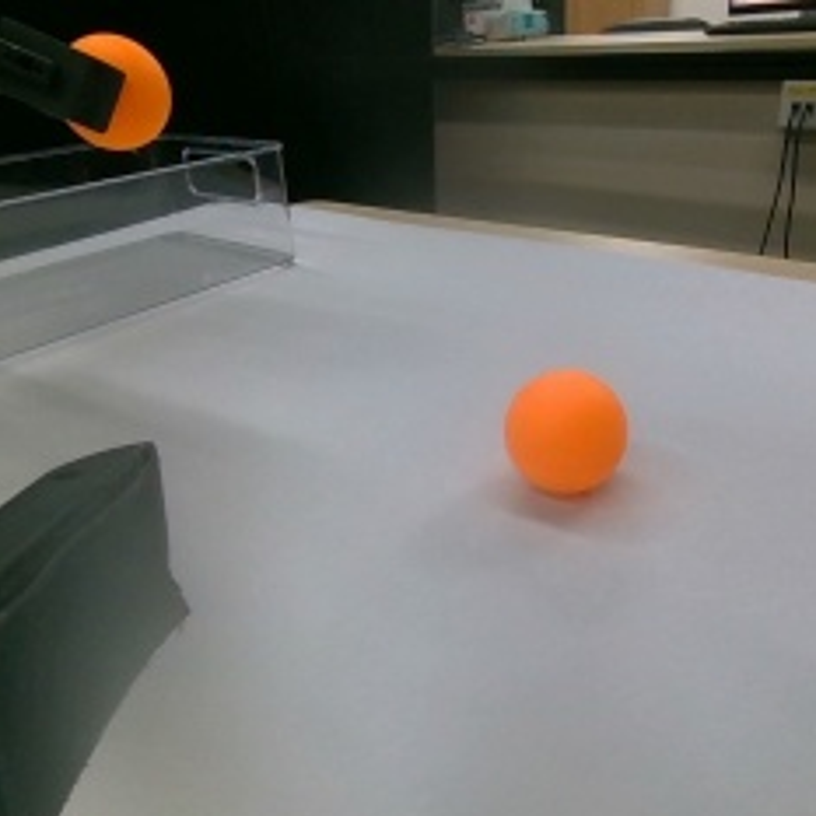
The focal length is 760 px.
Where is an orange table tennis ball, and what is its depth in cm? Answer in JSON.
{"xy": [141, 113], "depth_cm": 27.3}
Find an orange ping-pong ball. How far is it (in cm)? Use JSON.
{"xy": [565, 418], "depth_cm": 23.0}
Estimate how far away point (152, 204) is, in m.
0.415
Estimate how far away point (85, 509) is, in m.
0.073
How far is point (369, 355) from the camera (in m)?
0.364
